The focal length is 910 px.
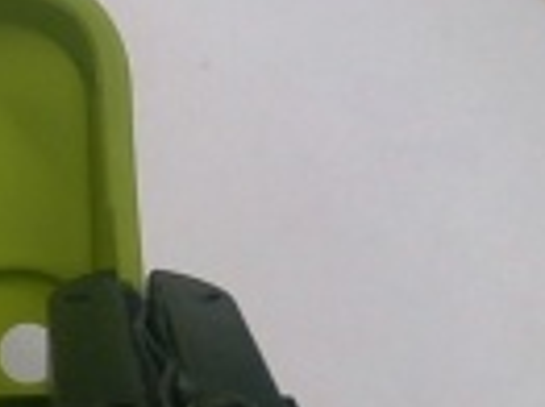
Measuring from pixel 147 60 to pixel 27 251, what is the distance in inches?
7.18

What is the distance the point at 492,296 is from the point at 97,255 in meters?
0.20

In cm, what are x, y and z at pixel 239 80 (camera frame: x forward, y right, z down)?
(28.6, -1.2, -3.7)

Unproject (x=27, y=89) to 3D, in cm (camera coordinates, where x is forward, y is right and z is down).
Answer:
(9.8, -2.7, -1.3)

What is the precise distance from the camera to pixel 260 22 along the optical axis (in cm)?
30.7

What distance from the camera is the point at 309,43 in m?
0.31

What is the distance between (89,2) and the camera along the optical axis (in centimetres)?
9.6

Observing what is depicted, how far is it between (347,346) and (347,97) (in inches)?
3.65

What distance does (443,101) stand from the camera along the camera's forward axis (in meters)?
0.33

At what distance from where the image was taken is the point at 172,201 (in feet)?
0.80

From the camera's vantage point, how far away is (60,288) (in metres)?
0.09

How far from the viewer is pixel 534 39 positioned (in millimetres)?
376

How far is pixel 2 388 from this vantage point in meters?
0.09

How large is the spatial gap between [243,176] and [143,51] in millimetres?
49

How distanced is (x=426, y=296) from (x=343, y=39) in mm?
99

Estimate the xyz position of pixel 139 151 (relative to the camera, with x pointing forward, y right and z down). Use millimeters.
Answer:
(250, -37, -14)

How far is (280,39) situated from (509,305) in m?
0.11

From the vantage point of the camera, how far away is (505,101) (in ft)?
1.13
